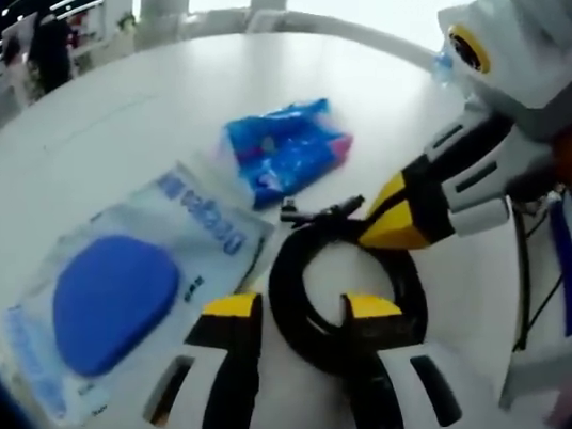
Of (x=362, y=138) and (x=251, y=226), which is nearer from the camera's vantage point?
(x=251, y=226)

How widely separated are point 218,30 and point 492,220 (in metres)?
2.546

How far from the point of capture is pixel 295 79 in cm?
38.2

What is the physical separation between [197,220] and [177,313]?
0.193 ft

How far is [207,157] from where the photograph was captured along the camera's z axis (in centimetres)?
20.2

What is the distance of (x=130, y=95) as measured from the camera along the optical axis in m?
0.292

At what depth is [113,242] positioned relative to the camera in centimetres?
12.1

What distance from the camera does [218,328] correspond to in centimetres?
7.5

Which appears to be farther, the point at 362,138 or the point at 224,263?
the point at 362,138

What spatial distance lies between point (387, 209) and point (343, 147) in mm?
99

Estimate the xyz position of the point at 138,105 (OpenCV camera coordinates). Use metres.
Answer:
(-0.235, -0.164, 0.268)

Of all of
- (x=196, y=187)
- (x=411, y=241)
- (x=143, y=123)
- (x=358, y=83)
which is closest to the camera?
(x=411, y=241)

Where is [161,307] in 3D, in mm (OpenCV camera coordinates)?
(-70, 53, 106)

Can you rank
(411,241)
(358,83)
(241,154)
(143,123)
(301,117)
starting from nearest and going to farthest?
(411,241) < (241,154) < (301,117) < (143,123) < (358,83)

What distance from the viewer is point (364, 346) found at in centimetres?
6.8

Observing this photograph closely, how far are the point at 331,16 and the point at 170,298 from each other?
2624mm

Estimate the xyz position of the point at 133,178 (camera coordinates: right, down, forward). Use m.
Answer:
(-0.141, -0.030, 0.173)

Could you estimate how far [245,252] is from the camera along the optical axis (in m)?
0.130

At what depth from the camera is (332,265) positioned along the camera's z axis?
0.147 metres

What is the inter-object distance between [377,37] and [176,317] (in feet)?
7.844

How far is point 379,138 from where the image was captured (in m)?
0.269

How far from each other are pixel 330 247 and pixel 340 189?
62 mm
